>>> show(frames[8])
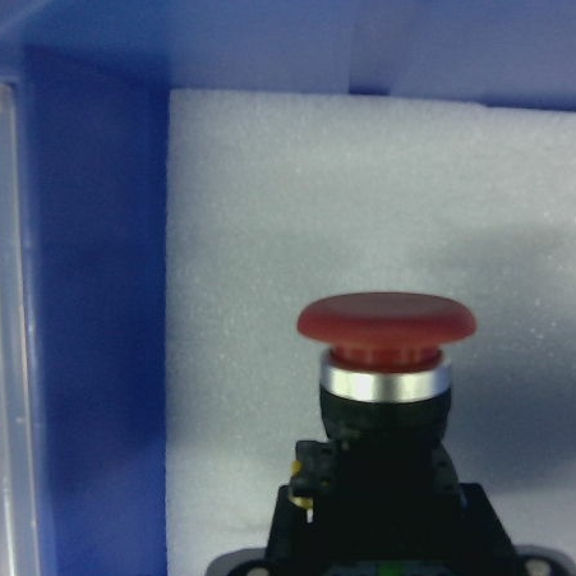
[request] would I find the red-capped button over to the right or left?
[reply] Right
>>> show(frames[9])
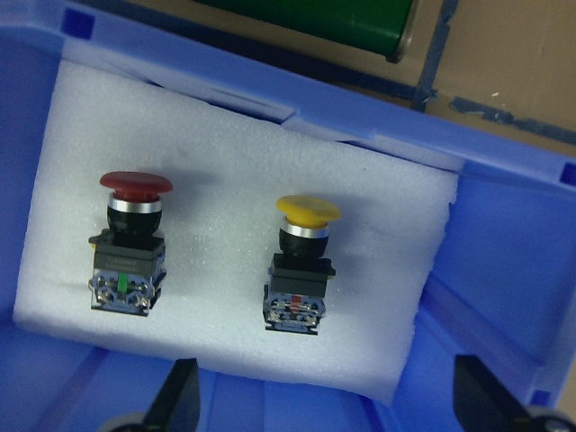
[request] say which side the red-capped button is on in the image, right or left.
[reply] Left
